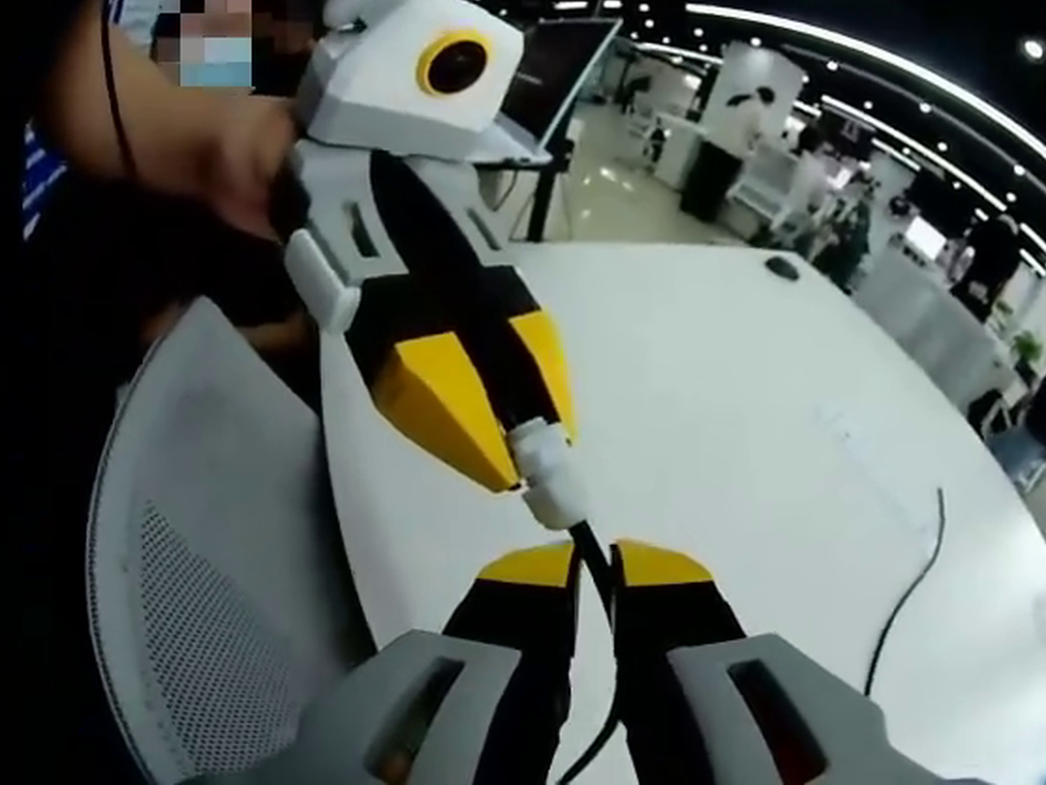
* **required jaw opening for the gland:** 1.5 centimetres
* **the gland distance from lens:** 10.4 centimetres
